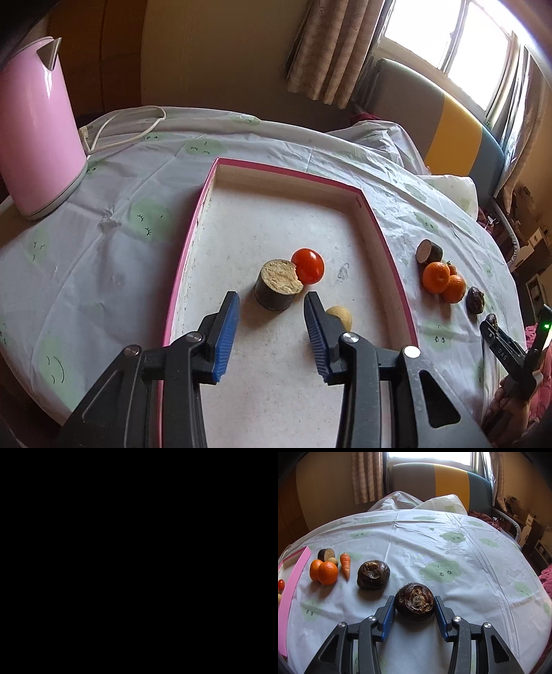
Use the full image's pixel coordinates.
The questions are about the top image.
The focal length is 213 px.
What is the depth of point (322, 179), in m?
0.248
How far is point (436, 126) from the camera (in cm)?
72.3
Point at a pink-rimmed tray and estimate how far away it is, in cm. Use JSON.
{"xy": [372, 247], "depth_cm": 21.9}
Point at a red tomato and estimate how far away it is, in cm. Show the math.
Pixel: (308, 266)
Endpoints: (302, 248), (315, 283)
Apparent size = √((315 − 302)² + (283 − 248)²) = 37 px
Actual size ≈ 3.1 cm
Distance from the camera = focal length × actual size ÷ apparent size = 213 × 3.1 ÷ 37 = 17.8 cm
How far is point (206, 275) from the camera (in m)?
0.164
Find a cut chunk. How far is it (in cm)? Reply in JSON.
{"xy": [279, 288], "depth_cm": 14.5}
